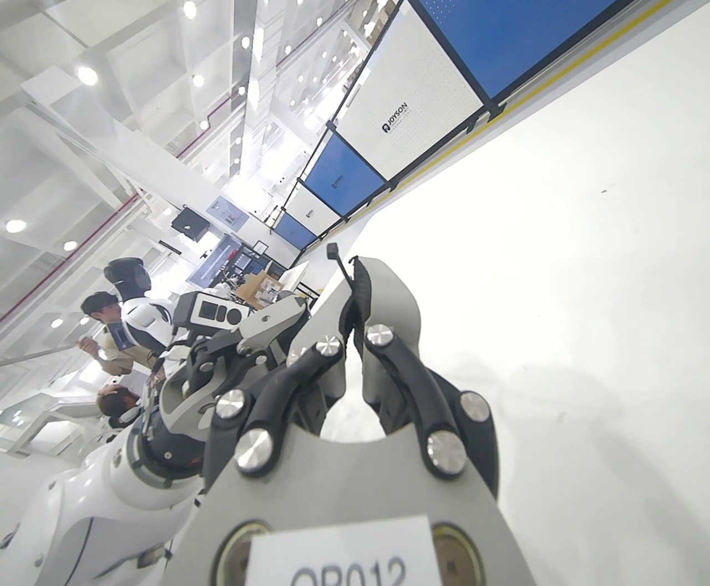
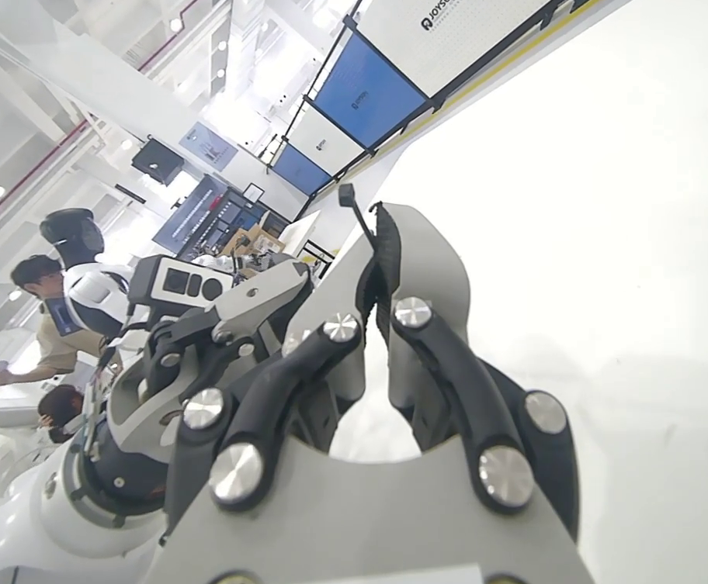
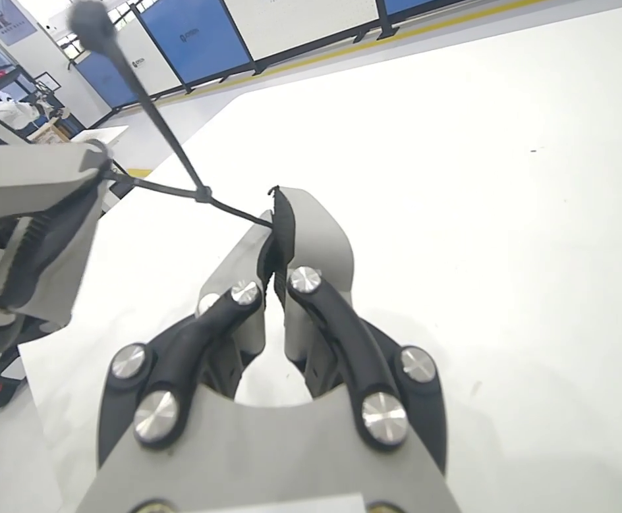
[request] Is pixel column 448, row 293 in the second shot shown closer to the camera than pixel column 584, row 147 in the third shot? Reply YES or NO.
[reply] YES.
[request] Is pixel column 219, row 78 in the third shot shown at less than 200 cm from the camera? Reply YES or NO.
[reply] NO.
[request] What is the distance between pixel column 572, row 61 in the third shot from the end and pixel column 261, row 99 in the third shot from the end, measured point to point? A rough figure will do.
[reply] 531 cm.
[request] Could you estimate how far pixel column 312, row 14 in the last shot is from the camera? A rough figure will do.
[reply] 203 cm.
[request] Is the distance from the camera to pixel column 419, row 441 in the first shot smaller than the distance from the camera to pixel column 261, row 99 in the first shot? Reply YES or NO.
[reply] YES.
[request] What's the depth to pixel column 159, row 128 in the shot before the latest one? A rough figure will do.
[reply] 415 cm.
